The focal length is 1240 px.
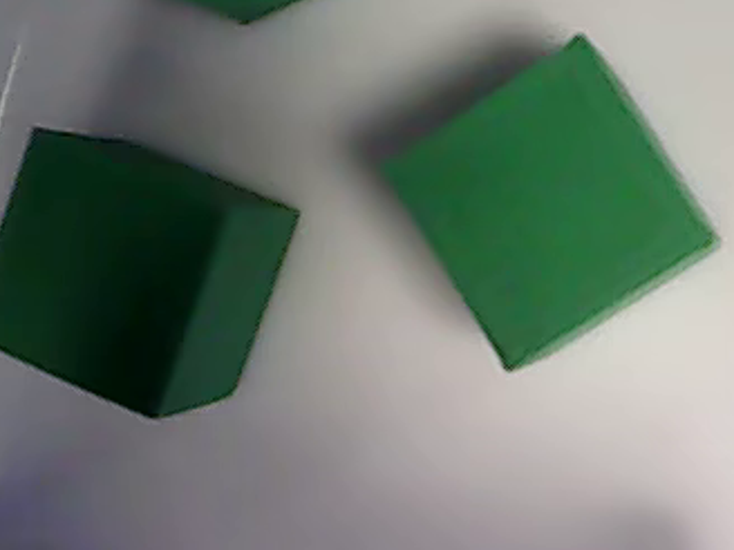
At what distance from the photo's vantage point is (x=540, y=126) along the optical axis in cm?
9.8

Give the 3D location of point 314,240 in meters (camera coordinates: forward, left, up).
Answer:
(0.121, 0.005, 0.003)

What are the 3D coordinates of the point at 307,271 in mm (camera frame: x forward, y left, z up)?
(121, 6, 0)

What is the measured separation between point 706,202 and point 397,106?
3.1 cm

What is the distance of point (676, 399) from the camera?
11.1 cm

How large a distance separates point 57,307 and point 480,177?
0.128ft

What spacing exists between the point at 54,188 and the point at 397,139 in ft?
0.112

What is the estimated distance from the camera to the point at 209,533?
0.122 m

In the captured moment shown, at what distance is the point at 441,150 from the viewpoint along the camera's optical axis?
0.100m

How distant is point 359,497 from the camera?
119 mm

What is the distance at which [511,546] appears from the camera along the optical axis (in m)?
0.115

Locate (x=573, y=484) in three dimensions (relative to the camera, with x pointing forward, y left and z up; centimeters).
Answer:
(11.4, -1.9, -2.0)

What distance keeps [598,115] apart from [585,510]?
39mm

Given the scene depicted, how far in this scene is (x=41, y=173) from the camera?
0.106 metres

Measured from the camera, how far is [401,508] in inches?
4.63

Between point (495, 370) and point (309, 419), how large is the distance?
0.019m

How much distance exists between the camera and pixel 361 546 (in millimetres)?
118

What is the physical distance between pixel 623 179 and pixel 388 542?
44 mm
